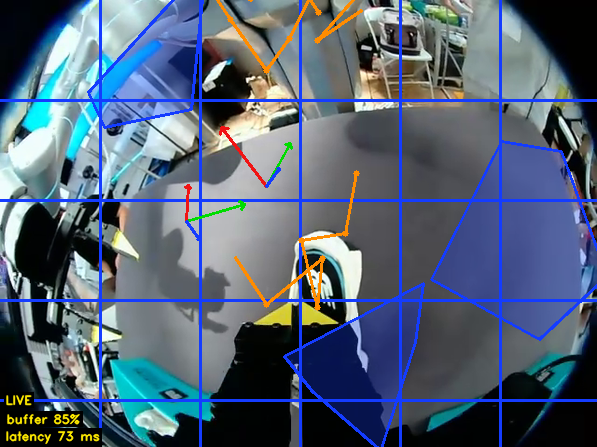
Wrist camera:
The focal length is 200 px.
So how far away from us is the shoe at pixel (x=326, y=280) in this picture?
About 22.2 cm.
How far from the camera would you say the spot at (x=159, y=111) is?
About 144.7 cm.
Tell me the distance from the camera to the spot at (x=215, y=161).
About 50.0 cm.
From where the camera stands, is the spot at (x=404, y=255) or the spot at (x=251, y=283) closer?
The spot at (x=404, y=255).
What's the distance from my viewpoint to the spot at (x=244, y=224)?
About 39.4 cm.
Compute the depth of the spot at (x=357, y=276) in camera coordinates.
About 28.9 cm.
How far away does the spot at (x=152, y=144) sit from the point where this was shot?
About 149.5 cm.
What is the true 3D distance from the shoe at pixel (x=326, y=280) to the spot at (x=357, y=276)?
About 9.1 cm.
